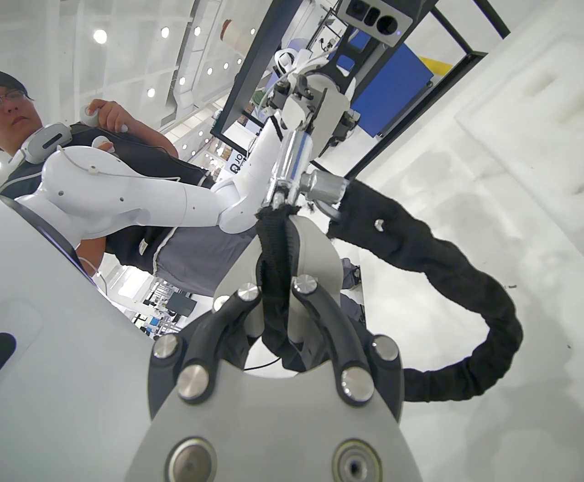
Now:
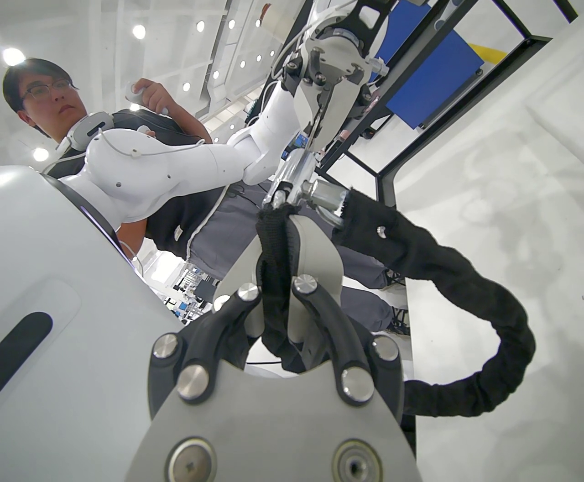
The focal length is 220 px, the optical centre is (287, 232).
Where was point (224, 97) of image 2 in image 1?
[191, 104]
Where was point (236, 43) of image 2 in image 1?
[202, 50]
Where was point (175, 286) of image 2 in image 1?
[145, 301]
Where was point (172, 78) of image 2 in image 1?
[135, 84]
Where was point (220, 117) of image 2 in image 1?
[187, 124]
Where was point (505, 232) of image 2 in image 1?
[442, 232]
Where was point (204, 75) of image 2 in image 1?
[170, 81]
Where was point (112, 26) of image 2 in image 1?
[70, 31]
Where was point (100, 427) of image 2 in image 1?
[69, 441]
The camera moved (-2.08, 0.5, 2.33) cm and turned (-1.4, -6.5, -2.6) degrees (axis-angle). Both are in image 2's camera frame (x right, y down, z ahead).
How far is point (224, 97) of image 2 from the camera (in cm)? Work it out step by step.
In image 1: (191, 104)
Lens distortion: small
Corrected for the turn = (191, 104) rotated by (1.4, 6.5, 2.6) degrees = (224, 98)
Disparity in y = 98 - 97 = 1 px, too small to triangulate
Depth ≈ 555.5 cm
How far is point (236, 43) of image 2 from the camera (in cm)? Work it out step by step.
In image 1: (202, 50)
Lens distortion: too large to triangulate
Depth ≈ 484.8 cm
